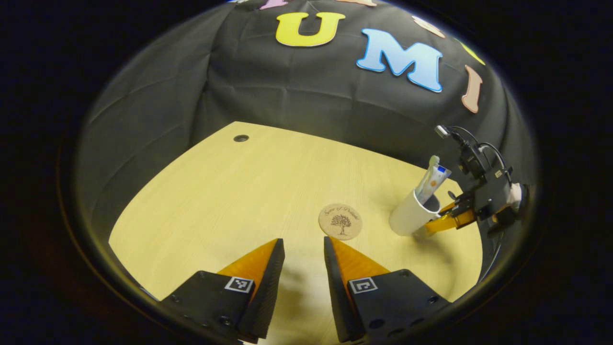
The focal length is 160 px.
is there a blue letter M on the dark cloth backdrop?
Yes, a blue letter M is on the dark cloth.
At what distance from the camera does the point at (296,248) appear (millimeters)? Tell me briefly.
257 mm, roughly.
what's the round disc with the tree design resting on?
It's resting on the light wood-coloured table.
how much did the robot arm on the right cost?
I can't tell its price from a photo.
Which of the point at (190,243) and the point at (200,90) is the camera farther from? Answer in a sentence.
The point at (200,90), it's more distant.
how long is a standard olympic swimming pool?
50 metres
